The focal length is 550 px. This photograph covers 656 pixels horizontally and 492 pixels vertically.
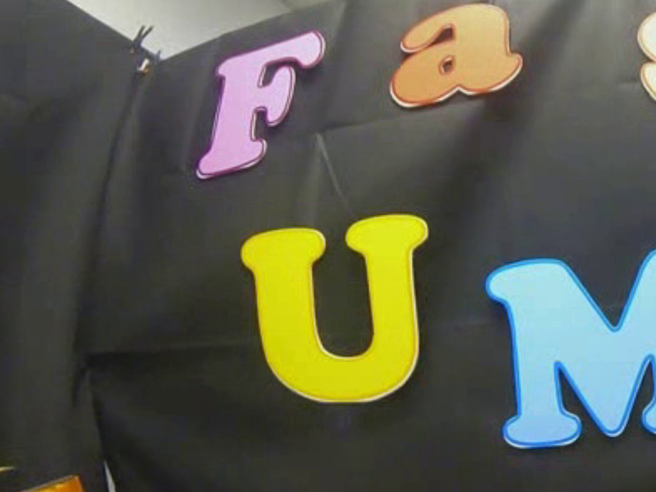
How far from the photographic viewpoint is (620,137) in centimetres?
74.5

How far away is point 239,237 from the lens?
3.298ft

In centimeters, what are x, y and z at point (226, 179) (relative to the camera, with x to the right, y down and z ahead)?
(-20.9, -14.2, 104.1)

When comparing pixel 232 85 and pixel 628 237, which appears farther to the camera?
pixel 232 85

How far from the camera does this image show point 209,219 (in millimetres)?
1028

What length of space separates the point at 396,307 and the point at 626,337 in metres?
0.354

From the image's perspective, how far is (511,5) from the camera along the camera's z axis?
3.048ft

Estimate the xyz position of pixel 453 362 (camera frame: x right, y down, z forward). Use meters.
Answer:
(0.182, 0.196, 0.772)

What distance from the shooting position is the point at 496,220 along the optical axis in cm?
79.9

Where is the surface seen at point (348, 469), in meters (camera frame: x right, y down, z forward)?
(0.003, 0.396, 0.820)

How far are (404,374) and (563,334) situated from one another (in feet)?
0.829

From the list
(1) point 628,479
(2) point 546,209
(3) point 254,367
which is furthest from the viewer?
(3) point 254,367

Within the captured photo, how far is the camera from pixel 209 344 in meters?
0.976

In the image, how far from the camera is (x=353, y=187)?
36.91 inches

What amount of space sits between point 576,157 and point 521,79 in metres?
0.203

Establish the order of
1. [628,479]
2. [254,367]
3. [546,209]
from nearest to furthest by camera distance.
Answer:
[628,479] < [546,209] < [254,367]

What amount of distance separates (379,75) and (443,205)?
0.343 meters

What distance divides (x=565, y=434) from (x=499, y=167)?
18.77 inches

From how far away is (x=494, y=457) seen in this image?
706 millimetres

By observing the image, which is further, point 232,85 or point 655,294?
point 232,85

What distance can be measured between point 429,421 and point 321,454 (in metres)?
0.210

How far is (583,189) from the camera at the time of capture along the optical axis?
2.451 ft

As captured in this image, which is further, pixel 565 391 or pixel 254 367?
pixel 254 367
